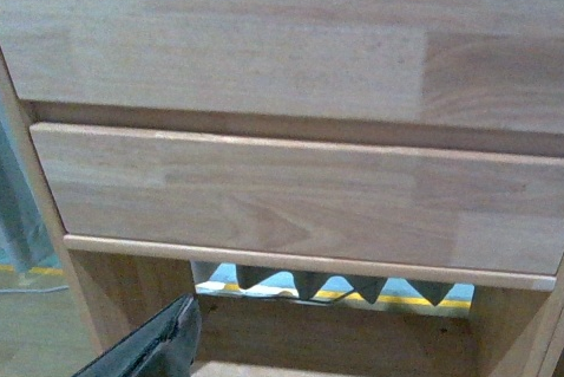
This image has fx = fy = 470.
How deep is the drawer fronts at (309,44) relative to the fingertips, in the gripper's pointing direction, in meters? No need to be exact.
0.34 m.
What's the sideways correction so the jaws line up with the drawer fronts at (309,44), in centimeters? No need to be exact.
Left 4 cm.
